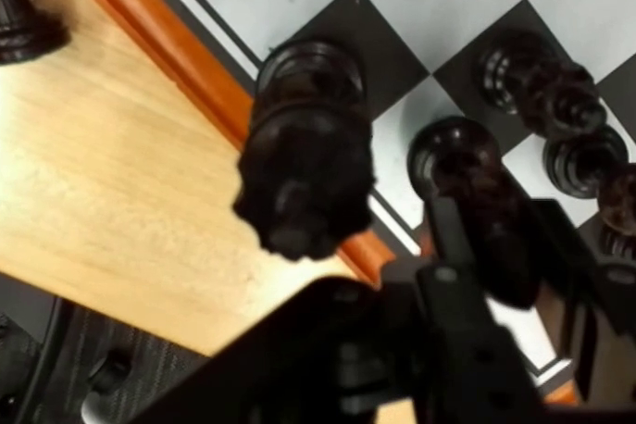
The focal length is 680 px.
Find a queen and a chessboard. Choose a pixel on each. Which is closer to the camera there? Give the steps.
Queen: at (305, 177), depth ≈ 12.0 cm
Chessboard: at (607, 6), depth ≈ 22.5 cm
Compare the depths: 12.0 < 22.5
Closer to the camera: queen
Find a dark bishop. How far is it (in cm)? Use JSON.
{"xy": [486, 191], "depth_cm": 17.9}
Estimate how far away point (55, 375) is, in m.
1.39
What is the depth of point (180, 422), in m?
0.09
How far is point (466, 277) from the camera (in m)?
0.13
